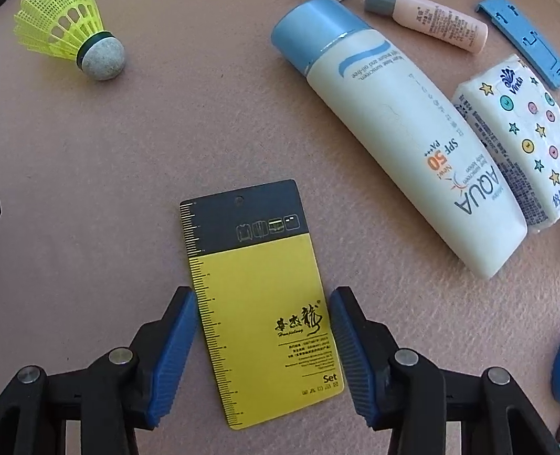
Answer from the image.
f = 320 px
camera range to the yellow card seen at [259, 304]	0.12 m
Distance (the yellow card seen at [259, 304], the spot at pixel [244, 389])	0.04 m
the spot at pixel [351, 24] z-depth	0.12 m
